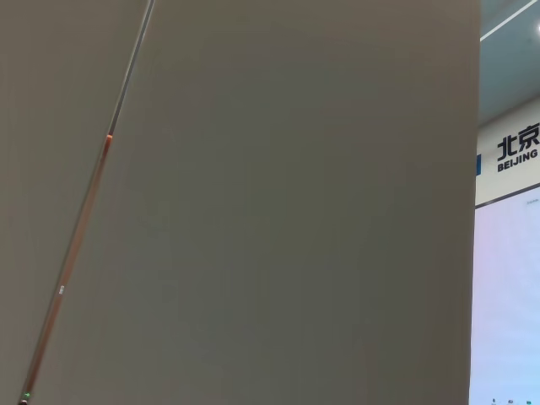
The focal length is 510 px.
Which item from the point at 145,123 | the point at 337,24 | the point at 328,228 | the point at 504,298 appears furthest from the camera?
the point at 504,298

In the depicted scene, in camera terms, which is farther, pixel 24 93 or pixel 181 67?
pixel 181 67

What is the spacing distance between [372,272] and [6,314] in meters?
0.323

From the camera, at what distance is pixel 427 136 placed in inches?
23.08

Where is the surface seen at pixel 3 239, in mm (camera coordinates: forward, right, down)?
(375, -198, 26)

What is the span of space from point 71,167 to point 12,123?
0.053 meters

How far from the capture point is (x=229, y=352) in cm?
43.0

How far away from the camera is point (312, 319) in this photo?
472 mm

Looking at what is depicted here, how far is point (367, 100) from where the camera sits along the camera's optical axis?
22.03 inches

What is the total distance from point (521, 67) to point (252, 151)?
539.6 centimetres

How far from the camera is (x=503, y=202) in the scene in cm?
578.5

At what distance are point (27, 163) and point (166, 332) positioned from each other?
0.169m

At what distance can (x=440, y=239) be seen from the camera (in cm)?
56.0

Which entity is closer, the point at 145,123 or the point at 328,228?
the point at 145,123

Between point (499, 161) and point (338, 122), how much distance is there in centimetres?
615.7

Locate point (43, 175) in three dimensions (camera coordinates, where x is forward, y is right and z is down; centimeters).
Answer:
(39.7, -17.9, -2.2)

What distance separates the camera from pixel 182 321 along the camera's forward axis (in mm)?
419

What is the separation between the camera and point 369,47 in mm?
578

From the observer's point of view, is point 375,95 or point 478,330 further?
point 478,330

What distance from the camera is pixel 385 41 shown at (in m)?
0.590

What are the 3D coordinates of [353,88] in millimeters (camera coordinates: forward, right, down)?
(555, 85, -126)

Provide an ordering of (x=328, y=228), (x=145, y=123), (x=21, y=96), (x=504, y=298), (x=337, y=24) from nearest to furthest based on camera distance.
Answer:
(x=21, y=96), (x=145, y=123), (x=328, y=228), (x=337, y=24), (x=504, y=298)

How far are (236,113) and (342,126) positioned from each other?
0.393 feet
